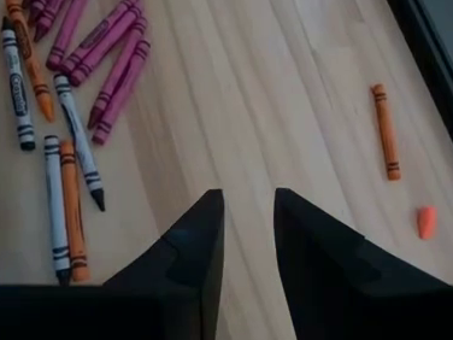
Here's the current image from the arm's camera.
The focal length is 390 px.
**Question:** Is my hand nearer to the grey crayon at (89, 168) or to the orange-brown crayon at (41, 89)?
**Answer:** The grey crayon.

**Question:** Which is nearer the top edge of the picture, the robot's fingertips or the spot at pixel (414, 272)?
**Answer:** The robot's fingertips.

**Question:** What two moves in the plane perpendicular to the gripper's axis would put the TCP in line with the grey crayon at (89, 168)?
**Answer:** Left 8.5 cm, down 4.3 cm.

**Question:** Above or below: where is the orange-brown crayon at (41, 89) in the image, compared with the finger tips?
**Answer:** Above.

